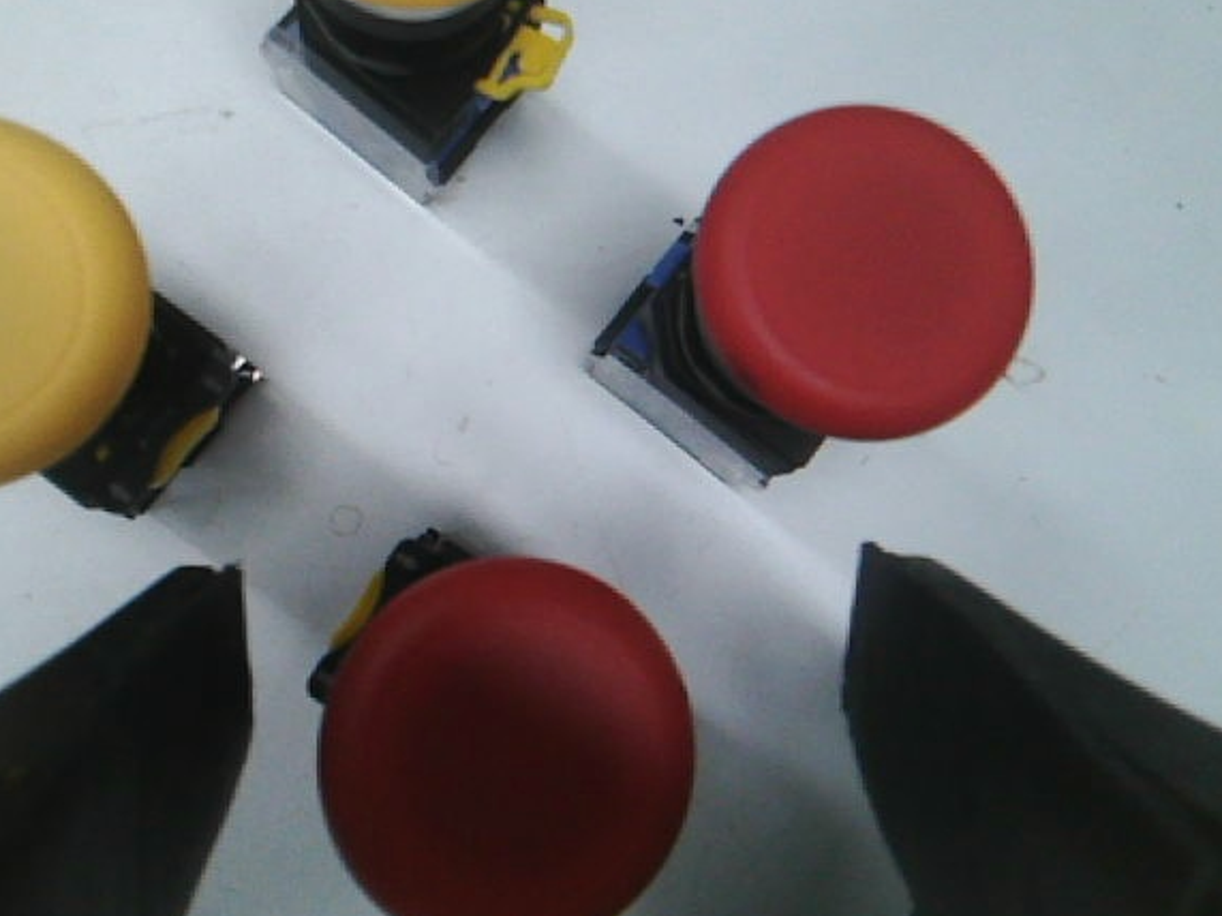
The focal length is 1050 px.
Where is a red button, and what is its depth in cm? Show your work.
Location: (865, 264)
Opposite edges: (696, 272), (1030, 272)
Size in the image = 1030 - 696 = 334 px
Real size ≈ 3.8 cm
Distance from the camera = focal length × real size / size in the image = 1050 × 3.8 / 334 = 11.9 cm
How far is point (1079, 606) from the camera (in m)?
0.197
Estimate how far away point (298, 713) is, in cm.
17.5
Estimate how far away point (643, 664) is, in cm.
11.0
